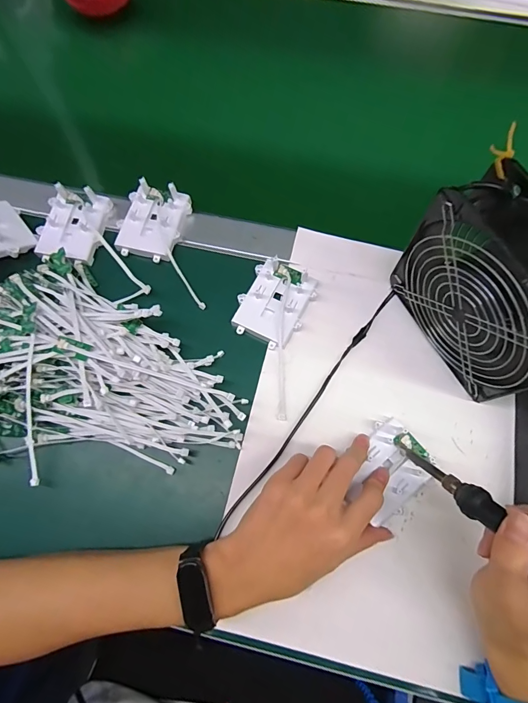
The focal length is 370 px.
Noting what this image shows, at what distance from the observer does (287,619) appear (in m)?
0.305

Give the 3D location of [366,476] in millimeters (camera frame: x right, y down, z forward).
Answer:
(90, 109, 324)

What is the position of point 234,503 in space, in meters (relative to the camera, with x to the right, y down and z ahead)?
(-0.026, 0.135, 0.331)

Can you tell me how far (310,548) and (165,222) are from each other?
1.132 feet

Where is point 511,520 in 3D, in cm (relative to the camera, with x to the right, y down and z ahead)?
(15.3, 10.5, 22.6)

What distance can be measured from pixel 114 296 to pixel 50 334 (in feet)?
0.226

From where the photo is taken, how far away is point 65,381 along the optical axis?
35.2 centimetres

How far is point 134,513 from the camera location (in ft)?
1.076

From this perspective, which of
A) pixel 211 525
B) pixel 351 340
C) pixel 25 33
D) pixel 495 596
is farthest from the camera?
pixel 25 33

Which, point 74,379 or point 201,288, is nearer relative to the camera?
point 74,379

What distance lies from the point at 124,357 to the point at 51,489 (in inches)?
5.16

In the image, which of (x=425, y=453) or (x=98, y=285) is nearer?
(x=425, y=453)

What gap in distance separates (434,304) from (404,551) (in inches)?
8.53

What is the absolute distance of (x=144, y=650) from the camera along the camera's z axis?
1.467ft

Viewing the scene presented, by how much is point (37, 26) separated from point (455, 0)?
739mm

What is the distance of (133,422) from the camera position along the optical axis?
1.118ft

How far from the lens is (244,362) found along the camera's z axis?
37.4 cm

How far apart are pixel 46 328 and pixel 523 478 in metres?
0.454

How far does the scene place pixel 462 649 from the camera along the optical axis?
11.42 inches

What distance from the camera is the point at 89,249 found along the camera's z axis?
1.331 ft

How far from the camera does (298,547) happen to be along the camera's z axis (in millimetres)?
266

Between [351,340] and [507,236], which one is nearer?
[507,236]

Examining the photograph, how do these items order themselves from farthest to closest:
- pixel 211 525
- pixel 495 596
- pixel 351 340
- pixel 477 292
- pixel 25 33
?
pixel 25 33 → pixel 351 340 → pixel 211 525 → pixel 477 292 → pixel 495 596
